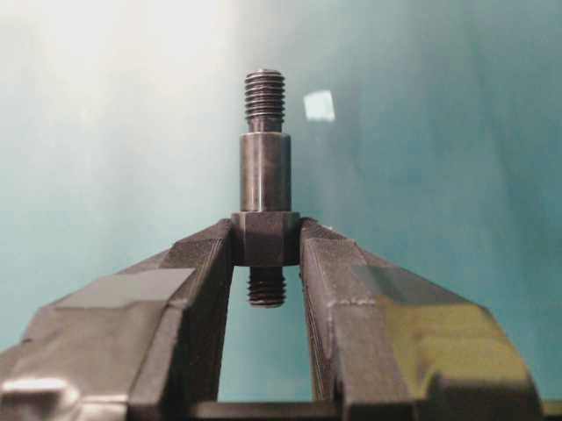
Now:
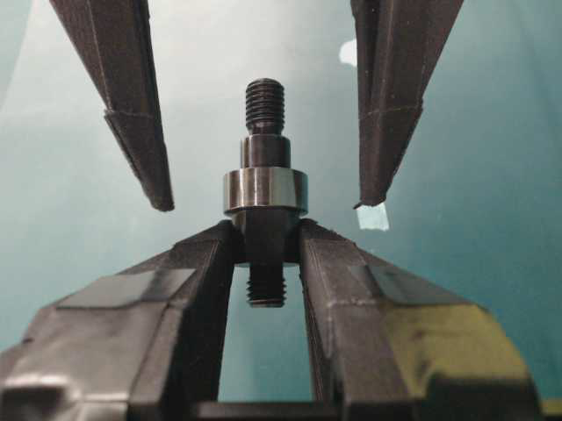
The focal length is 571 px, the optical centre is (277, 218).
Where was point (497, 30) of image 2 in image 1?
out of view
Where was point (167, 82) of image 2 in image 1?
out of view
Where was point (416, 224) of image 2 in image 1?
[361, 117]
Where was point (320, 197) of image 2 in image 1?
hidden
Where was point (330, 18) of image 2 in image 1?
out of view
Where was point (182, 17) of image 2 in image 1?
out of view
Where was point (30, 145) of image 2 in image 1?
out of view
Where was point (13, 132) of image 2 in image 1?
out of view
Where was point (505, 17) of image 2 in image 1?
out of view
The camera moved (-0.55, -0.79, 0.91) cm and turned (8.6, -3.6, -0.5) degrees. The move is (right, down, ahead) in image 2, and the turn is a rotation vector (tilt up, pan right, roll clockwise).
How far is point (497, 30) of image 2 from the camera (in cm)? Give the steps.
Match in image 1: out of view, so can't triangulate
Depth ≈ 25.6 cm
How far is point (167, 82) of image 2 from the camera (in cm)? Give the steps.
Match in image 1: out of view, so can't triangulate
Depth ≈ 27.7 cm
